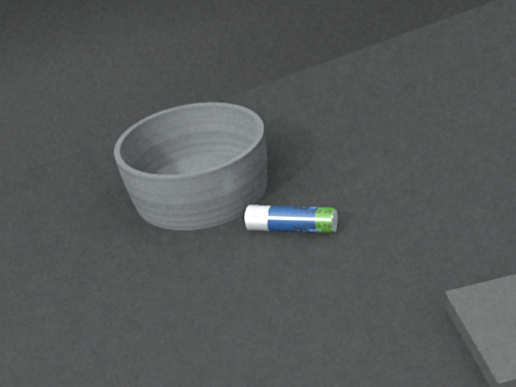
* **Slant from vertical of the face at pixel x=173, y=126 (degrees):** 4
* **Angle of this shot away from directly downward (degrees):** 58
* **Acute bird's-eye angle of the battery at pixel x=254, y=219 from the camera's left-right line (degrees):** 16
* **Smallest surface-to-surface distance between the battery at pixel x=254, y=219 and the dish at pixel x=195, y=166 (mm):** 9
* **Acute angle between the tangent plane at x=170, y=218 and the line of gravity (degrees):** 8
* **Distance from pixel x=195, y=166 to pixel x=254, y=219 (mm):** 88
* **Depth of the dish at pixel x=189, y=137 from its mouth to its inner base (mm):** 34
